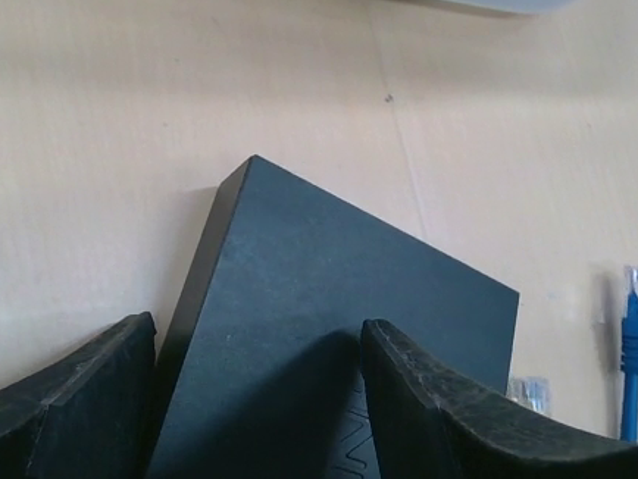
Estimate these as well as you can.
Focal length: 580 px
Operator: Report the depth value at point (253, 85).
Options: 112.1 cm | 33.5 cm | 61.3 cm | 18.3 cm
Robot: 18.3 cm
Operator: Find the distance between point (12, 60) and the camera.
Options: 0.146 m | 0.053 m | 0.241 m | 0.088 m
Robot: 0.146 m
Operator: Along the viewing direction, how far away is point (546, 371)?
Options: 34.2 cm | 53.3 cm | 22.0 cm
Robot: 22.0 cm
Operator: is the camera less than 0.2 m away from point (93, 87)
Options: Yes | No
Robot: Yes
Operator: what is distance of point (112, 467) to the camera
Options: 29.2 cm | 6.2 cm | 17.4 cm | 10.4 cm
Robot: 10.4 cm
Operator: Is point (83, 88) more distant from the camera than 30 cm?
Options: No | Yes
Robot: No
